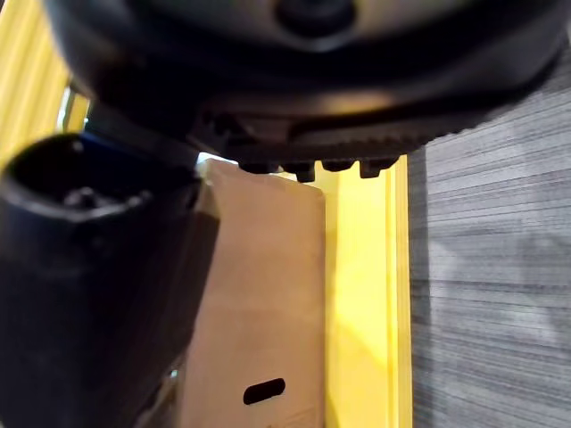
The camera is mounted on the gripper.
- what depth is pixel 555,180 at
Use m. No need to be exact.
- Roughly 0.55m.
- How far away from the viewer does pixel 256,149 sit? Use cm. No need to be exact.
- Roughly 7cm.
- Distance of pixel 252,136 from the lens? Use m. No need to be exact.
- Roughly 0.06m.
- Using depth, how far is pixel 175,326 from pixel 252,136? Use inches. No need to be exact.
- Roughly 2in.
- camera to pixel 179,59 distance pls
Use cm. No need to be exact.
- Roughly 4cm.
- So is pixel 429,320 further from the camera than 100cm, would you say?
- No.
